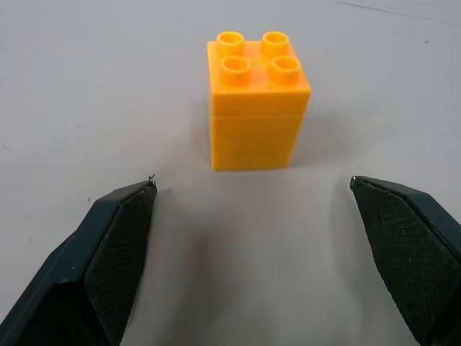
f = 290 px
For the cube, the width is 30 mm.
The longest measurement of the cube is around 46 mm.
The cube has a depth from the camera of 88 mm.
